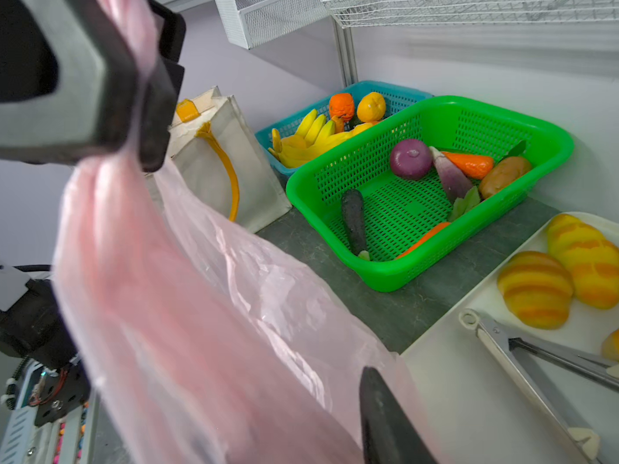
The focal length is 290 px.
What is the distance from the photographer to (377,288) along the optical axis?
41.2cm

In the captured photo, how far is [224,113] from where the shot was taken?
1.560ft

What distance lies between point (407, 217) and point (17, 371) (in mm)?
696

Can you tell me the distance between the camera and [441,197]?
0.51m

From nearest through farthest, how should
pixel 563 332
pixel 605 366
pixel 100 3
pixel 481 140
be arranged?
pixel 100 3 → pixel 605 366 → pixel 563 332 → pixel 481 140

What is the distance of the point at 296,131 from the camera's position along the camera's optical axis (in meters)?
0.73

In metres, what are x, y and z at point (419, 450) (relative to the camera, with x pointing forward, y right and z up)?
(0.064, 0.023, -0.043)

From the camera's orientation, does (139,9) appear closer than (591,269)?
Yes

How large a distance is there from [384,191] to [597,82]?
311 millimetres

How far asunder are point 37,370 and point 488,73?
882 millimetres

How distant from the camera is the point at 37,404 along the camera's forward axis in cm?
43.9

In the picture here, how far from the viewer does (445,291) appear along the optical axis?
400 mm

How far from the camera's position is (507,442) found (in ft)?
0.91

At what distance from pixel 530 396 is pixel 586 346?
0.10 meters

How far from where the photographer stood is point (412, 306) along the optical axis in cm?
39.8

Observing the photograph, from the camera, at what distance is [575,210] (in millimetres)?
452

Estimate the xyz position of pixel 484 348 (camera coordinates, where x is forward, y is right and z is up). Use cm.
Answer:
(33.1, 19.1, -11.9)

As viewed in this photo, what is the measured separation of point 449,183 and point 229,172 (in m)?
0.36

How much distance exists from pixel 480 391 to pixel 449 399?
0.105 ft

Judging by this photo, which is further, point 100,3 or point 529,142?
point 529,142

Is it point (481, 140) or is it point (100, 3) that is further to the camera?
point (481, 140)

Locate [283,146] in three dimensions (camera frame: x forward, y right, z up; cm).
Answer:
(62.9, -5.5, 17.5)

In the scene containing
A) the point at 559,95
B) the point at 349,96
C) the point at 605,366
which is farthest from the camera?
the point at 349,96
